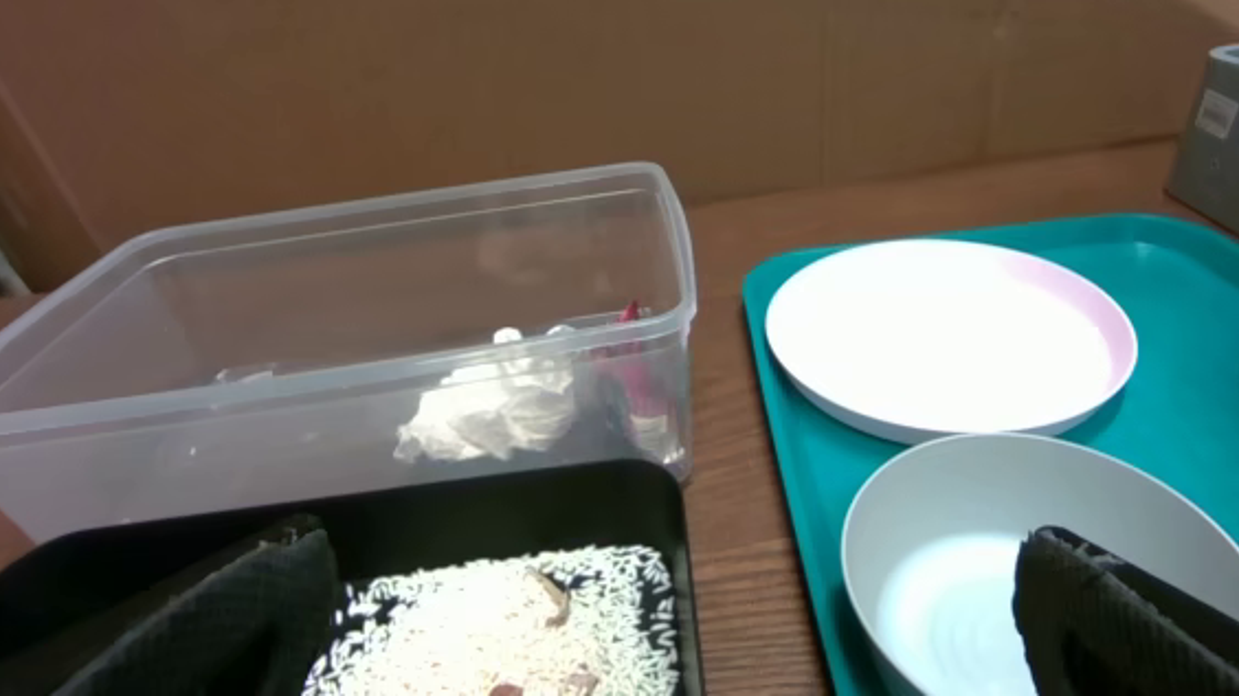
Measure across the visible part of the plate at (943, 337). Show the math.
True size ≈ 18.1 cm
Opposite edges: (771, 350), (1133, 327)
Size in pixels = √((1133 − 771)² + (350 − 327)²) = 363 px
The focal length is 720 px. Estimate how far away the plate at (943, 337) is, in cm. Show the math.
Depth = focal length × true size / size in pixels = 720 × 18.1 / 363 = 35.9 cm
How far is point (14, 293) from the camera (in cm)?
62.0
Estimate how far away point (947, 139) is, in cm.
60.8
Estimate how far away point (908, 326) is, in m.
0.41
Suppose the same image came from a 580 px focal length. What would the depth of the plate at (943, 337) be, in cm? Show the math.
Depth = focal length × true size / size in pixels = 580 × 18.1 / 363 = 28.9 cm
